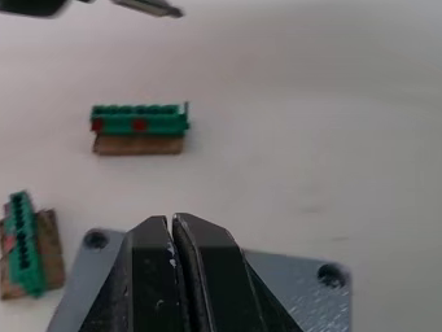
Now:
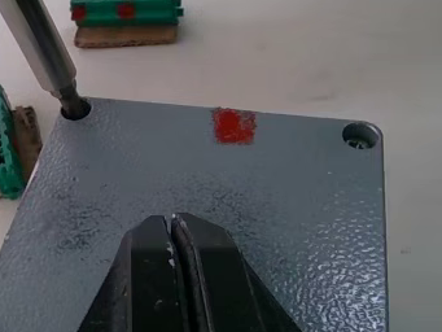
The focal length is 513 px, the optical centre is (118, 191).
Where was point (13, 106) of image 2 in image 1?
[37, 210]
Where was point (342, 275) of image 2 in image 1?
out of view
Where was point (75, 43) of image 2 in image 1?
[94, 151]
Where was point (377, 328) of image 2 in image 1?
out of view
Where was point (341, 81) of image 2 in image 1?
[328, 194]
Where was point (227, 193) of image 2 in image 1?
hidden
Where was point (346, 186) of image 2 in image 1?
[321, 313]
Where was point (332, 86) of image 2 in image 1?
[320, 199]
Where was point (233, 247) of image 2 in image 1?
on the gripper
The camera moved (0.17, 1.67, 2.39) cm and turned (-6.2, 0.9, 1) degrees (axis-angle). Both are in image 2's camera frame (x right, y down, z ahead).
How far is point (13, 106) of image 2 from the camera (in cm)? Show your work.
Match in image 1: (37, 210)
Lens distortion: small
Without the rotation = (37, 210) rotated by (6.2, -0.9, -1) degrees = (28, 156)
Parallax in y = 156 - 106 = 50 px
Pixels from centre = 156 - 191 = -35 px
Depth = (focal length * move down - pixels from centre * move ahead) / parallax = (513 * 1.67 - (-35) * 2.39) / 50 = (856.71 - (-83.65)) / 50 = 940.36 / 50 = 18.8 cm
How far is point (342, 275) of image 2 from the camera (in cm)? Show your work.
Match in image 1: out of view, so can't triangulate
Depth by eye ≈ 9.4 cm
